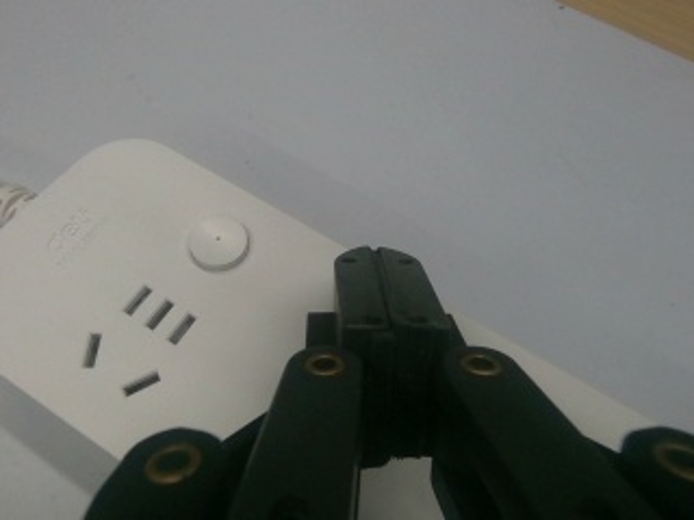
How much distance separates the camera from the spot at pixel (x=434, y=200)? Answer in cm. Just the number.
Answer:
16.6
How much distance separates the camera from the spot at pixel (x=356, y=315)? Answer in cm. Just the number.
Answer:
7.8
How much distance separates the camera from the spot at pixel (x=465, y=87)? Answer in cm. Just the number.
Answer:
19.2
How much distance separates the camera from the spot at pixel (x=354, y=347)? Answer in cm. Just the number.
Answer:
7.5
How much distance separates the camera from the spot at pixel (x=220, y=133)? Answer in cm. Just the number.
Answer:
16.6
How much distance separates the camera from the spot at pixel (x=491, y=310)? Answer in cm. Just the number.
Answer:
15.1
